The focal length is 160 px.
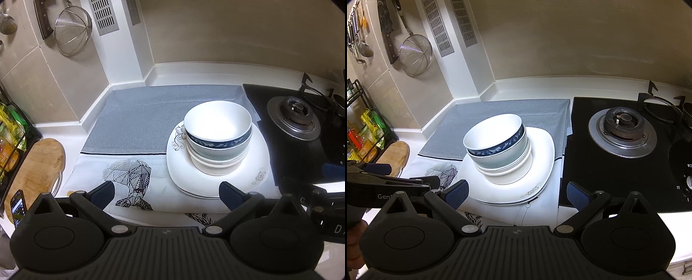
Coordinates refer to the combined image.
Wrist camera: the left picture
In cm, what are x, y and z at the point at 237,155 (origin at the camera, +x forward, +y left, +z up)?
(28.4, -12.5, -1.0)

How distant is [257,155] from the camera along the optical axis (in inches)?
12.97

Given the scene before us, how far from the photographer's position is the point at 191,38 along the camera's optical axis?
1.779 ft

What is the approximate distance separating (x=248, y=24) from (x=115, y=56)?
1.693 feet

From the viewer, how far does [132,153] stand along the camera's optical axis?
1.377ft

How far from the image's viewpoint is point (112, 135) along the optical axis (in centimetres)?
47.5

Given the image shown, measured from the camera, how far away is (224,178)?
31.6cm

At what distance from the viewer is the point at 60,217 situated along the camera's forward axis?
0.06m

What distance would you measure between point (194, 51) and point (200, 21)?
0.14m

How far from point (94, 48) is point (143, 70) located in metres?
0.20

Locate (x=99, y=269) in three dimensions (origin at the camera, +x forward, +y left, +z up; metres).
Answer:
(0.040, 0.022, -0.039)

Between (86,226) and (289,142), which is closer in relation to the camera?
(86,226)

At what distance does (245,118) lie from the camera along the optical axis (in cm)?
28.7

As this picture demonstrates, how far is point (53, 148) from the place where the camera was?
469 millimetres

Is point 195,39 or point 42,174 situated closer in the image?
point 42,174

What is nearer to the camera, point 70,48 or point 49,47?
point 49,47

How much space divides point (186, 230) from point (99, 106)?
56.2 cm
